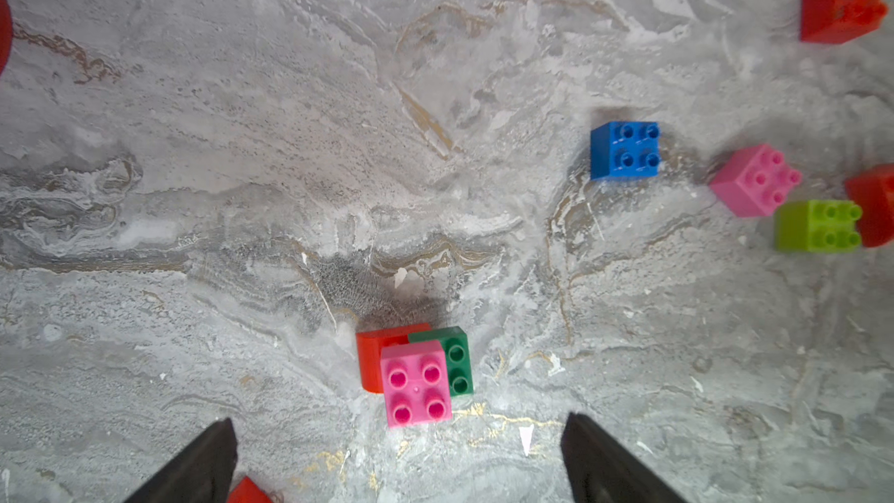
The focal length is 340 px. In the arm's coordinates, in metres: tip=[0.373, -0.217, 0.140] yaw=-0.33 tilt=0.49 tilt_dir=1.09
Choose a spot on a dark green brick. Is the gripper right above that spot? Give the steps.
Dark green brick: at (450, 336)
Where the gripper would land: (388, 350)
Gap right in the picture ≈ 0.034 m
Gap up in the picture ≈ 0.002 m
Picture right, in the arm's axes = (cos(yaw), sin(yaw)) = (cos(-0.33), sin(-0.33)) = (0.946, -0.324)
Picture up, in the arm's axes = (-sin(yaw), cos(yaw)) = (0.324, 0.946)
Move = gap right * picture right + gap up * picture up = 0.034 * (0.946, -0.324) + 0.002 * (0.324, 0.946) = (0.033, -0.009) m
New position = tip + move = (0.373, -0.217) + (0.033, -0.009) = (0.406, -0.226) m
Distance to move = sqrt(0.033^2 + (-0.009)^2) = 0.034 m
Lined up (within 0.02 m)? 0.034 >= 0.02, so no
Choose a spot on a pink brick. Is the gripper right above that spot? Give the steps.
Pink brick: at (754, 182)
Where the gripper would land: (388, 350)
Gap right in the picture ≈ 0.226 m
Gap up in the picture ≈ 0.085 m
Picture right, in the arm's axes = (cos(yaw), sin(yaw)) = (cos(-0.33), sin(-0.33)) = (0.946, -0.324)
Picture up, in the arm's axes = (-sin(yaw), cos(yaw)) = (0.324, 0.946)
Move = gap right * picture right + gap up * picture up = 0.226 * (0.946, -0.324) + 0.085 * (0.324, 0.946) = (0.241, 0.007) m
New position = tip + move = (0.373, -0.217) + (0.241, 0.007) = (0.614, -0.210) m
Distance to move = sqrt(0.241^2 + 0.007^2) = 0.241 m
Lined up (within 0.02 m)? 0.241 >= 0.02, so no
